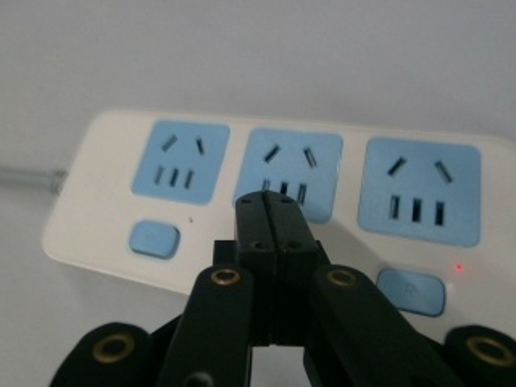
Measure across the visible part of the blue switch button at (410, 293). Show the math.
Actual size: about 1.1 cm
Opposite edges: (407, 310), (414, 273)
Apparent size = sqrt((414 - 407)^2 + (310 - 273)^2) = 38 px
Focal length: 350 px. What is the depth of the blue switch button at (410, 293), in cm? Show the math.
Depth = focal length * actual size / apparent size = 350 * 1.1 / 38 = 10.1 cm
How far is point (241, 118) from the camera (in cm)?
13.7
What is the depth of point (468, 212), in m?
0.104
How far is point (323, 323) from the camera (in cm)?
6.4
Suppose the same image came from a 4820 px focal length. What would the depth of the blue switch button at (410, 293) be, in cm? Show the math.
Depth = focal length * actual size / apparent size = 4820 * 1.1 / 38 = 139.5 cm
